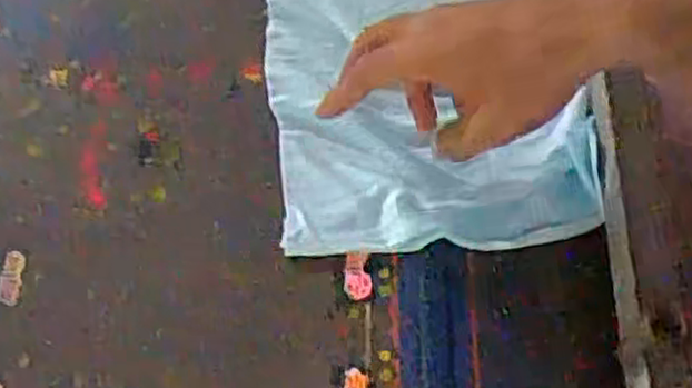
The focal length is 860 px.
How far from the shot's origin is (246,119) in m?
0.56

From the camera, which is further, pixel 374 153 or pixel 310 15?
pixel 310 15

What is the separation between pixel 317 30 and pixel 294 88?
0.05m

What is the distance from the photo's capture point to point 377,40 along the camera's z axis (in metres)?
0.48

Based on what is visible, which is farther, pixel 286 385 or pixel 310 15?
pixel 310 15

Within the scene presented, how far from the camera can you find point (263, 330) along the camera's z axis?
1.672 feet

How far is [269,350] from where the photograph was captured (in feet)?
1.66

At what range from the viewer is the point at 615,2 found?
1.415 feet

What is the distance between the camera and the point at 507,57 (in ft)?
1.41

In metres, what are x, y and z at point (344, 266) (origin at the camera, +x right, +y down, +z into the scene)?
(-0.001, 0.043, 0.513)

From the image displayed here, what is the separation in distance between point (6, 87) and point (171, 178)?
0.445ft

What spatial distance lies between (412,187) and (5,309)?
0.25m

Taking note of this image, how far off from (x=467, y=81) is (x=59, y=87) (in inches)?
11.50

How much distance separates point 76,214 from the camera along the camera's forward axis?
0.55 meters

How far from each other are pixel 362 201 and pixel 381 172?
22mm

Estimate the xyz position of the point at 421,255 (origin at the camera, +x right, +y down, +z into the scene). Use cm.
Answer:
(4.5, 3.6, 50.8)

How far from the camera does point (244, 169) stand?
54.7cm

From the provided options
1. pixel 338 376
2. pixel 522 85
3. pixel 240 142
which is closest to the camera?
pixel 522 85

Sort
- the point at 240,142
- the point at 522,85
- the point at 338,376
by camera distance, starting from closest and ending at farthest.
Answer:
the point at 522,85, the point at 338,376, the point at 240,142

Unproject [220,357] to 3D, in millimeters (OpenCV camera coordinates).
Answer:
(-72, 95, 506)

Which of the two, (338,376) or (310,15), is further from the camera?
(310,15)

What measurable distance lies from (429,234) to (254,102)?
14.9 centimetres

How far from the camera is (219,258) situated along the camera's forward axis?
52.7 centimetres
